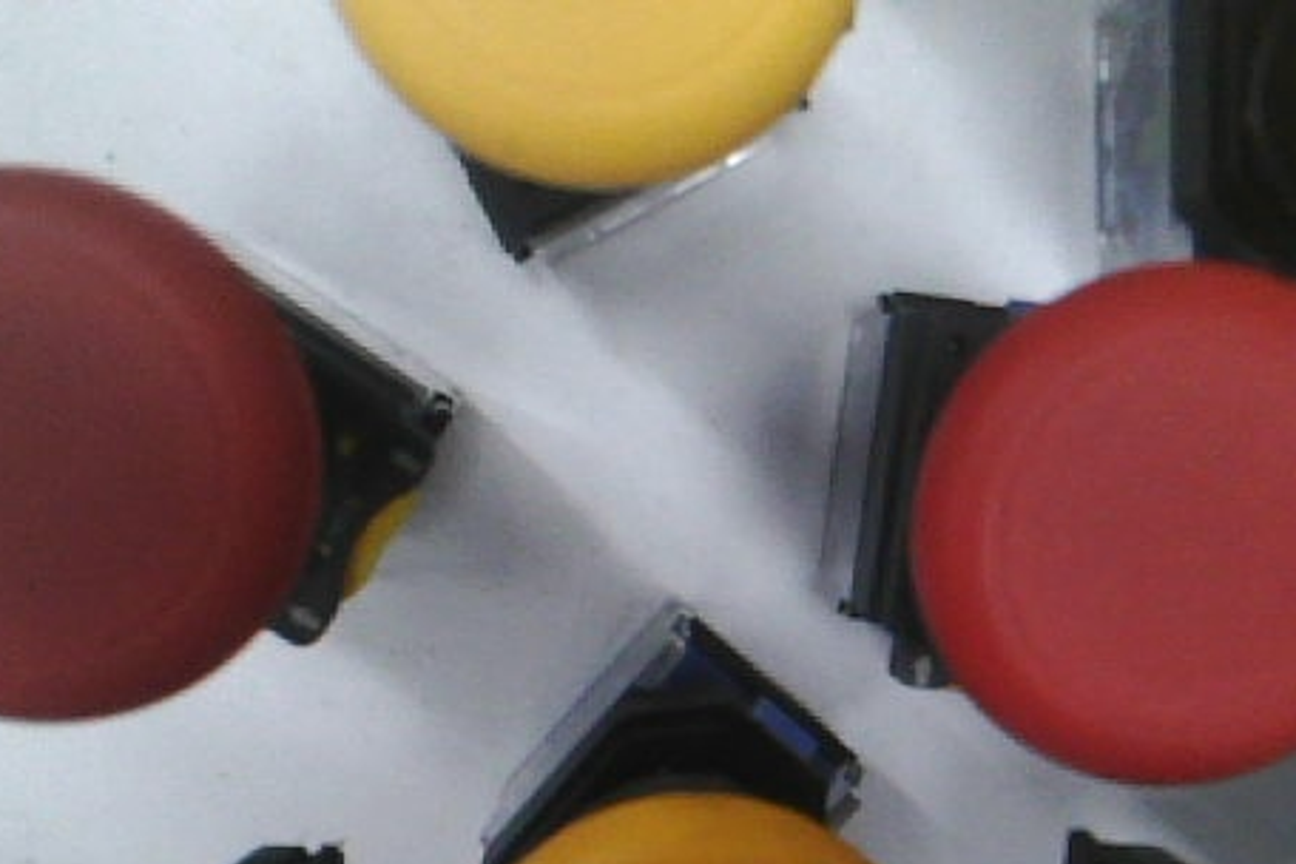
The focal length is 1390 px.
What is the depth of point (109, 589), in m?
0.10
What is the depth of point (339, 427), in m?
0.13
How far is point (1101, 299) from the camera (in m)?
0.10
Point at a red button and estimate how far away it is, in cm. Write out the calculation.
Position in the image: (1178, 532)
Edge pixels: (1175, 268), (1175, 780)
Size in pixels = 780 − 268 = 512 px
True size ≈ 3.8 cm
Depth = focal length × true size / size in pixels = 1390 × 3.8 / 512 = 10.3 cm
